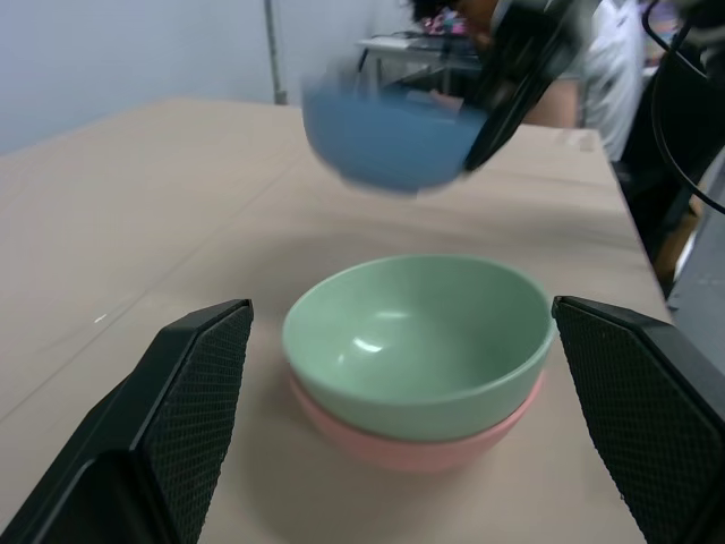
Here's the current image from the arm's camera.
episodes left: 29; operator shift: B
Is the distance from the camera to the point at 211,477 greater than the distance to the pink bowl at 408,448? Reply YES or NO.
NO

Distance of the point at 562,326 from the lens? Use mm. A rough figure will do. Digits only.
101

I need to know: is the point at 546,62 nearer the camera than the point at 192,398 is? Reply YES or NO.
NO

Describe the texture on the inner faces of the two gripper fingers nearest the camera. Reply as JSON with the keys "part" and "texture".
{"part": "inner faces of the gripper fingers", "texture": "fine grid of small raised bumps"}

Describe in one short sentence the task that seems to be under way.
Robot grippers seem to be stacking bowls on a table.

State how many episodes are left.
29 episodes

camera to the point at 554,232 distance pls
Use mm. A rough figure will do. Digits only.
436

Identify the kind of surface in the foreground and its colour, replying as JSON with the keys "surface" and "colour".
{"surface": "table", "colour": "beige"}

